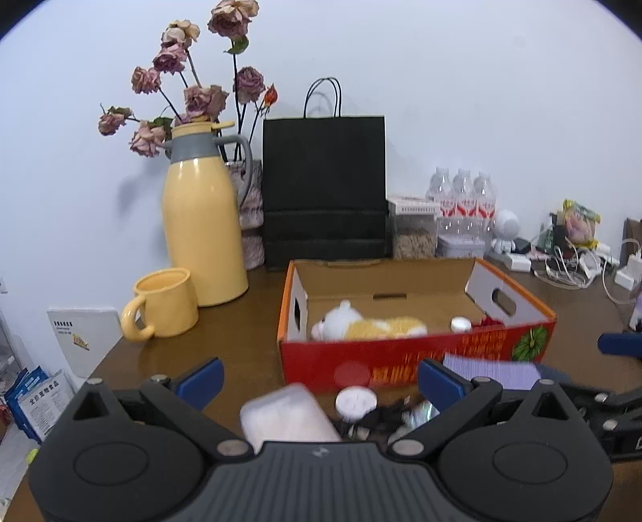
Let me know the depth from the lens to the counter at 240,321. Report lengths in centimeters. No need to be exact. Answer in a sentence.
The z-distance from the camera to the counter at 240,321 is 45 centimetres.
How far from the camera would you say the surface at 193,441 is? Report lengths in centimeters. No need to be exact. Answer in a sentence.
Relative to the camera, the surface at 193,441 sits at a depth of 6 centimetres.
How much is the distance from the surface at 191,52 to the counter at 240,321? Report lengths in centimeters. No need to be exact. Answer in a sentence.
The real-world distance between the surface at 191,52 and the counter at 240,321 is approximately 69 centimetres.
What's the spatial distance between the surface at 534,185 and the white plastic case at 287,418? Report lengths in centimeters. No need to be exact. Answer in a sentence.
Measured in 3D, the distance from the surface at 534,185 to the white plastic case at 287,418 is 90 centimetres.
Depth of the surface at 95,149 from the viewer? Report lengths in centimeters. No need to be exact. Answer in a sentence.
The surface at 95,149 lies at roughly 61 centimetres from the camera.
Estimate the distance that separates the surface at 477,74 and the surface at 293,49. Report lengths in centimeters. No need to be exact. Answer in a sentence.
The distance from the surface at 477,74 to the surface at 293,49 is 48 centimetres.
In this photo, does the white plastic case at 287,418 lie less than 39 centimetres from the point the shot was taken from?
Yes
